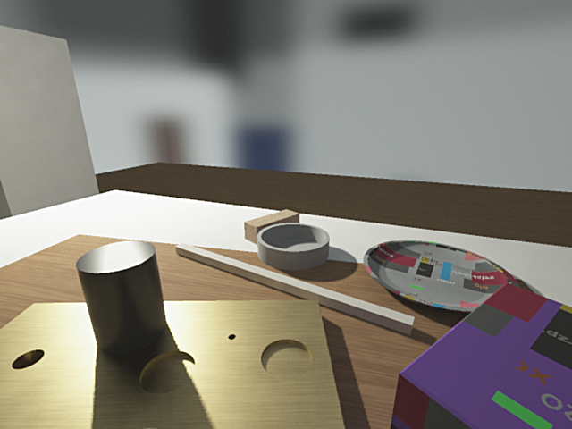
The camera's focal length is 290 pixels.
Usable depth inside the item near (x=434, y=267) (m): 0.009 m
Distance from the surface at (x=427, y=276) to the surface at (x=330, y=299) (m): 0.110 m
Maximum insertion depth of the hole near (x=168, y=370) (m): 0.003 m
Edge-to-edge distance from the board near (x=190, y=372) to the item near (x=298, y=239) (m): 0.069 m
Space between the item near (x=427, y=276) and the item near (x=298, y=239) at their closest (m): 0.038 m
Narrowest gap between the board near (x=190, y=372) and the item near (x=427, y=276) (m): 0.062 m
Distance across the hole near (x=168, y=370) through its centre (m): 0.029 m
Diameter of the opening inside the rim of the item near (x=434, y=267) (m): 0.123 m
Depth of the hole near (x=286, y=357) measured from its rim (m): 0.003 m
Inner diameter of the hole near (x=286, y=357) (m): 0.030 m
